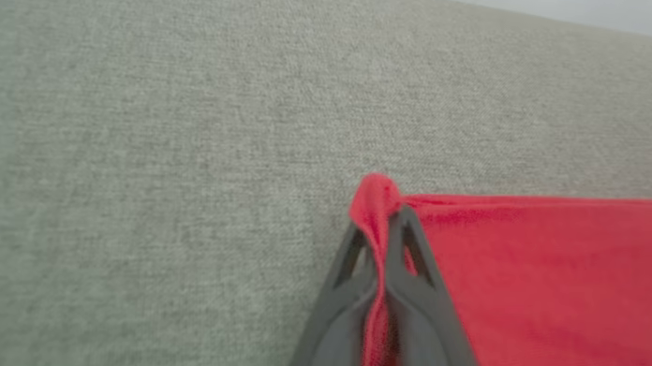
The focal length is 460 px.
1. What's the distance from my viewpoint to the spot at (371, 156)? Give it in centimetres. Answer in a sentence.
The depth is 13.9 cm.
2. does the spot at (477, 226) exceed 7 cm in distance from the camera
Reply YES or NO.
YES
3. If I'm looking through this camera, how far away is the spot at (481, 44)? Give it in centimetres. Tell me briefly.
Close to 22.7 cm.
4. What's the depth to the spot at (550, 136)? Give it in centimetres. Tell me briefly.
Close to 17.4 cm.
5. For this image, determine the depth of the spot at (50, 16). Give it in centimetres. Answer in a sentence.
It's about 15.8 cm away.
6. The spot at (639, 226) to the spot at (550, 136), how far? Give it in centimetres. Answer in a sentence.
I get 5.1 cm.
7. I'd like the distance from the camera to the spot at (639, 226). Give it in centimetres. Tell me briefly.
13.8 cm, roughly.
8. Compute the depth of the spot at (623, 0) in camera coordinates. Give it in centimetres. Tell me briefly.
43.0 cm or so.
